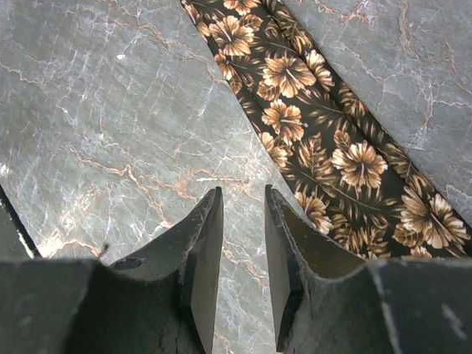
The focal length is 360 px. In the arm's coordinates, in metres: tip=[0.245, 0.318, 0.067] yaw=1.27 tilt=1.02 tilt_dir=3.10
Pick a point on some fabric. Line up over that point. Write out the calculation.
Fabric: pixel (371, 204)
Spot straight below the gripper: (284, 192)
Offset right in the image ≈ 0.048 m
Offset up in the image ≈ -0.005 m
Image right, in the arm's axes = (cos(yaw), sin(yaw)) = (cos(1.27), sin(1.27)) = (0.296, 0.955)
Image up, in the arm's axes = (-sin(yaw), cos(yaw)) = (-0.955, 0.296)
Move = offset right × image right + offset up × image up = 0.048 × (0.296, 0.955) + (-0.005) × (-0.955, 0.296) = (0.019, 0.044) m
Target = tip + move = (0.245, 0.318) + (0.019, 0.044) = (0.264, 0.362) m
Length of the move = √(0.019² + 0.044²) = 0.048 m
Already lined up (within 0.02 m)? 0.048 ≥ 0.02, so no
